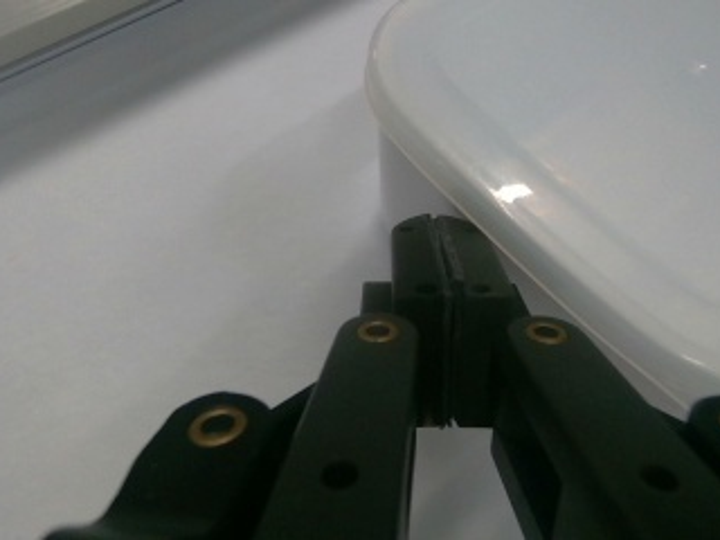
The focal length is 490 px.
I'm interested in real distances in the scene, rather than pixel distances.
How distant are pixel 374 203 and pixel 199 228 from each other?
0.058 m

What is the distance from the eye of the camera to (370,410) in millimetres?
62

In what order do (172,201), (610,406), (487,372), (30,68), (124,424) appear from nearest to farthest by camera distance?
(610,406) < (487,372) < (124,424) < (172,201) < (30,68)

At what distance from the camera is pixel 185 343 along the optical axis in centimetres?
14.5

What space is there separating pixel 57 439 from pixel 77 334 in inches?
1.15

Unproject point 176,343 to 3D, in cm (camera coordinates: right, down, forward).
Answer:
(-5.2, 2.1, 14.5)

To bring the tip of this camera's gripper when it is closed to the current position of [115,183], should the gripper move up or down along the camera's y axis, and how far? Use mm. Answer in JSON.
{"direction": "up", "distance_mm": 31}

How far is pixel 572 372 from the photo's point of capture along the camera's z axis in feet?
0.216

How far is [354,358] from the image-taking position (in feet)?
0.237

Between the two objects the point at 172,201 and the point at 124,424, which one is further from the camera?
the point at 172,201

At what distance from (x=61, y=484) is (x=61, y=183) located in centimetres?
9.7

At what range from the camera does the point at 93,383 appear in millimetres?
141

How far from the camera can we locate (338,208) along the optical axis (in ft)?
0.542

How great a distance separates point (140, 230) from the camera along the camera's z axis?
16.3 cm

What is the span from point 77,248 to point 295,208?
6.9 centimetres

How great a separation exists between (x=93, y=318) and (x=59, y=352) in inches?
0.48

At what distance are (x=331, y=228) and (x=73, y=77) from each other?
12.1cm

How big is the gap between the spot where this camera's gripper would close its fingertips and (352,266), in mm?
49

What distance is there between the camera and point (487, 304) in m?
0.084

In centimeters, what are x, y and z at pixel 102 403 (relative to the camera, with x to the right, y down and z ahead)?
(-6.9, 3.6, 13.8)

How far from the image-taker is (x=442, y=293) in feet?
0.284

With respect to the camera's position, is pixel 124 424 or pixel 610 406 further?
pixel 124 424

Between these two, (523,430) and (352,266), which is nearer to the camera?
(523,430)

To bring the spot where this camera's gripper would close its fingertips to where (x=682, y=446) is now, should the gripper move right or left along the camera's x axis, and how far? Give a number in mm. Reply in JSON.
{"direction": "right", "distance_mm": 17}

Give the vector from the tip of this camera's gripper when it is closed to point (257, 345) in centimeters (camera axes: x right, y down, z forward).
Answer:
(-4.8, 2.0, 3.4)

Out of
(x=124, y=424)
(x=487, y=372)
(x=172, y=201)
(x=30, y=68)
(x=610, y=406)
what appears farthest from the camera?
(x=30, y=68)

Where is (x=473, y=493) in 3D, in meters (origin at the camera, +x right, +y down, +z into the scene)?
(0.029, 0.058, 0.123)
